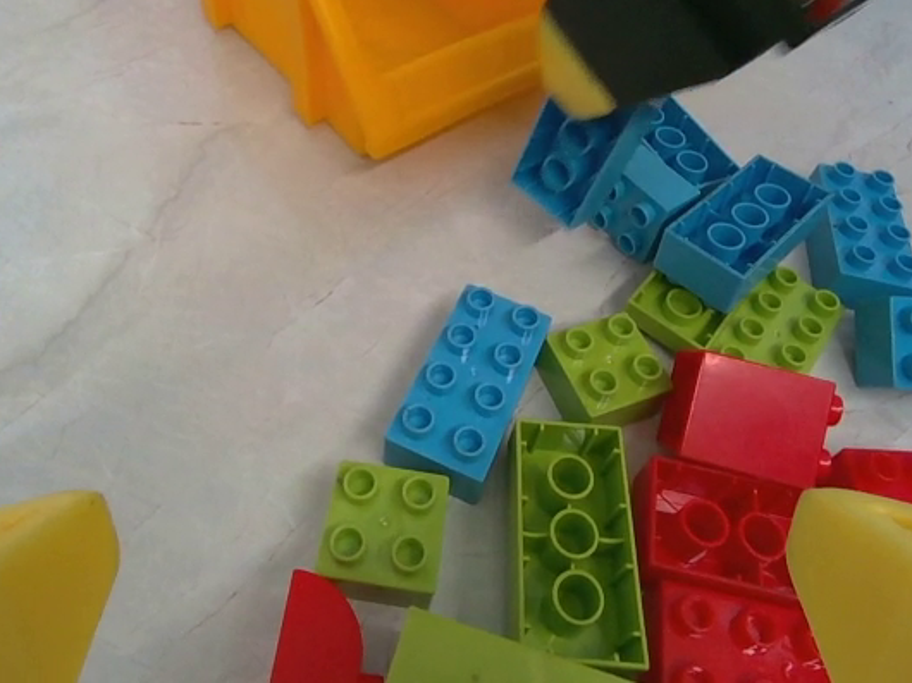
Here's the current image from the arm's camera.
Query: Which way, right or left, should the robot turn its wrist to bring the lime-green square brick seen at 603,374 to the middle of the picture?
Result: right
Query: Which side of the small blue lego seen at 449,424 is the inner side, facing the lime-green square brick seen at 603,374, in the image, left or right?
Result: right
